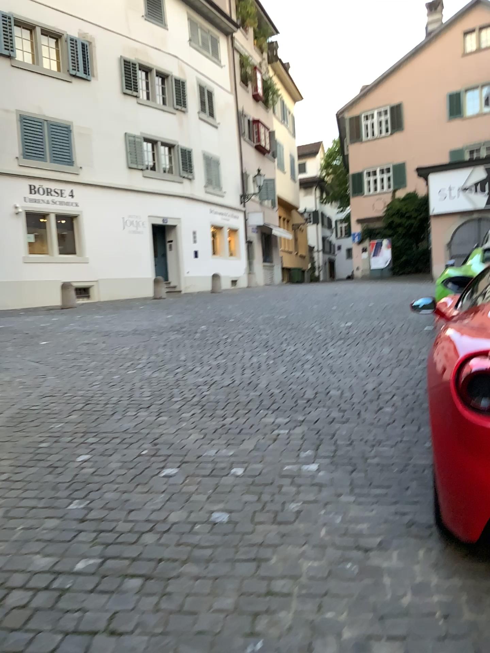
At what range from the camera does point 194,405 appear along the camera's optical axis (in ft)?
16.0

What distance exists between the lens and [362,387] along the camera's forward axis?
16.4 ft

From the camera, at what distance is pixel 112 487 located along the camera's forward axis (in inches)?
126

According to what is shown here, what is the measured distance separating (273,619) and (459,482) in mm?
831

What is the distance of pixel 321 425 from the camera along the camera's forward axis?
409 cm

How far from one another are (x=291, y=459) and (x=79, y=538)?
139cm

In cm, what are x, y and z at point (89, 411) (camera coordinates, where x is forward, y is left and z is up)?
(486, 138, -81)

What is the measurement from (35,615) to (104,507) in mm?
871

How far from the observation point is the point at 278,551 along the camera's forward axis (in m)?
2.40

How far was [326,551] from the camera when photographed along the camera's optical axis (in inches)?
93.7

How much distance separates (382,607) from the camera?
198 centimetres

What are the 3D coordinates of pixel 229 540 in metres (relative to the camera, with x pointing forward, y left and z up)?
(2.52, 0.07, -1.02)

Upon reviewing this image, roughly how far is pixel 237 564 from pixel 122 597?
19.2 inches

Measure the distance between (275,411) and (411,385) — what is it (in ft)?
4.36

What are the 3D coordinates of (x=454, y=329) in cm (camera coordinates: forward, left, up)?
(222, -86, -4)

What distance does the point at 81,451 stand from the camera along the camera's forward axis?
151 inches

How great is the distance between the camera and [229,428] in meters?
4.18

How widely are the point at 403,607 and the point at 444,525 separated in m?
0.38
